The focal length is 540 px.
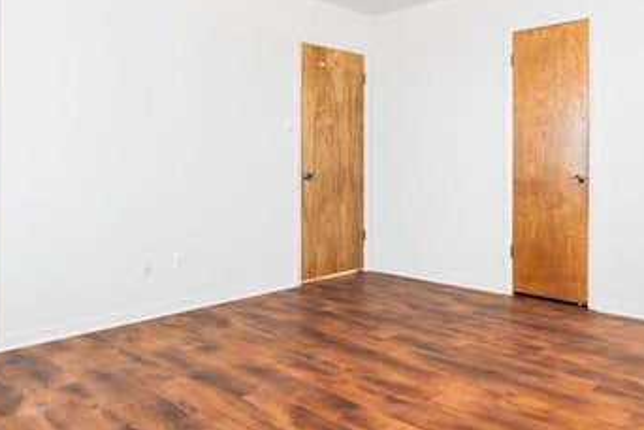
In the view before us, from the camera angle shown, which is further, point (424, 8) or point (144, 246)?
point (424, 8)

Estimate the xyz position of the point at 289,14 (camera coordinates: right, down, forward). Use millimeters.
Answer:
(-274, -1795, 4758)

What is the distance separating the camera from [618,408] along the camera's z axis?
231cm

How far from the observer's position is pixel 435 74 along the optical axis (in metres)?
4.91

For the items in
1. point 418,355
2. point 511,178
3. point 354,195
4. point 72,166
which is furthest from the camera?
point 354,195

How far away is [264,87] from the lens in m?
4.65

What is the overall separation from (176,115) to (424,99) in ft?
7.44

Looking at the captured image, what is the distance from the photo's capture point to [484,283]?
4.65m

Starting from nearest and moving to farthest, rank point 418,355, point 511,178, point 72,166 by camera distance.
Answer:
1. point 418,355
2. point 72,166
3. point 511,178

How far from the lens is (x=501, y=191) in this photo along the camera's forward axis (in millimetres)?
4473

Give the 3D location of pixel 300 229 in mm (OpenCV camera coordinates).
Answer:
(-167, 114, 5020)

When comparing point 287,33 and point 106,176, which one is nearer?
point 106,176

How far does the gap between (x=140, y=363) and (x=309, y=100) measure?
2706mm

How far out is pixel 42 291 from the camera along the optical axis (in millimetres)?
3653

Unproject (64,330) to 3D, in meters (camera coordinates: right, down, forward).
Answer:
(-1.58, 0.71, 3.74)

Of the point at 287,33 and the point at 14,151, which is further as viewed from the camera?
the point at 287,33

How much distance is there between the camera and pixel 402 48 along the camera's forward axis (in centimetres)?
522

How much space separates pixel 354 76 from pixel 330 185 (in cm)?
114

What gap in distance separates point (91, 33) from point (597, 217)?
3.78m

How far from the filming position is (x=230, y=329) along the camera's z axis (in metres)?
3.79

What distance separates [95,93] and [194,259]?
1.39 metres

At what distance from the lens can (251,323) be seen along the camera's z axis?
391 centimetres

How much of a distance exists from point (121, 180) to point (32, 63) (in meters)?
0.89
